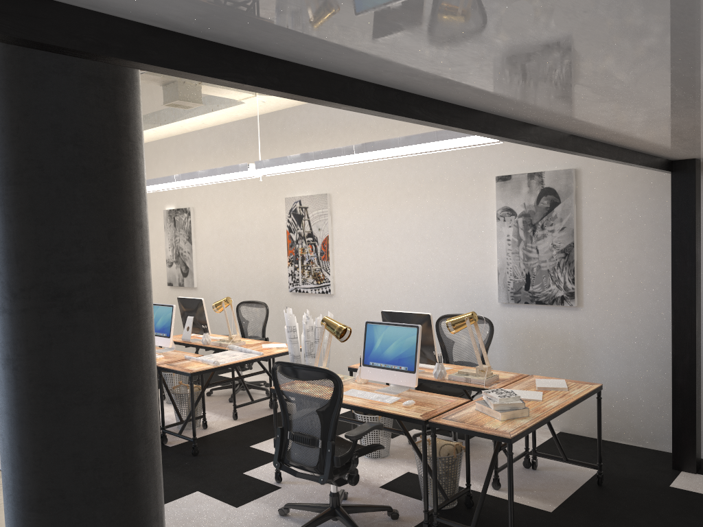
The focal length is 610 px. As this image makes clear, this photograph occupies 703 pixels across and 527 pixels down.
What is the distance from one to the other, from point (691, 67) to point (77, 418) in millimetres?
2175

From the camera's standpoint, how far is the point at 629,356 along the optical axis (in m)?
5.03

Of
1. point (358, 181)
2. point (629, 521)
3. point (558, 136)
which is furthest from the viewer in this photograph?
point (358, 181)

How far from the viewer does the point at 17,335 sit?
1930 mm

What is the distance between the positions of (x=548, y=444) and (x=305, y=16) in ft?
15.4

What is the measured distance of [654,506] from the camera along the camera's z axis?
3.95 meters

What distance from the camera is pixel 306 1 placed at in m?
1.19

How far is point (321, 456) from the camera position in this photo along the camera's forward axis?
354cm

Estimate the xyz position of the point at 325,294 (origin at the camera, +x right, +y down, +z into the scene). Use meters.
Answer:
(-0.31, 0.26, 7.30)

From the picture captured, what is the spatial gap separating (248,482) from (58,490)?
276 centimetres

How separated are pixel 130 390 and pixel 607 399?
4325 millimetres

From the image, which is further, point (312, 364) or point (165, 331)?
point (165, 331)

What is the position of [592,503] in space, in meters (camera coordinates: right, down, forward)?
(1.59, 1.52, 4.02)

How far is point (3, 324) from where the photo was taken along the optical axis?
195cm

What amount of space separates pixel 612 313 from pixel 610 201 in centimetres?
93

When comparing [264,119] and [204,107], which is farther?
[264,119]

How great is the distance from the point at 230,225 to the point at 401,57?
7.07 m

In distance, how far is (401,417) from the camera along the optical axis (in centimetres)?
370

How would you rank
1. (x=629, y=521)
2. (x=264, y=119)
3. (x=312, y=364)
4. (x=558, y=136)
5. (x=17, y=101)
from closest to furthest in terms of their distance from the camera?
(x=17, y=101) < (x=558, y=136) < (x=629, y=521) < (x=312, y=364) < (x=264, y=119)

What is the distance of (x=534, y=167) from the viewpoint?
17.9 ft

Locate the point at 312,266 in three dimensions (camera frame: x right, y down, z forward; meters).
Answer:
(-0.48, -0.08, 7.36)

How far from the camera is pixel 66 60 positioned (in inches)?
74.8

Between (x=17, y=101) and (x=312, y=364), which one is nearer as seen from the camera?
(x=17, y=101)
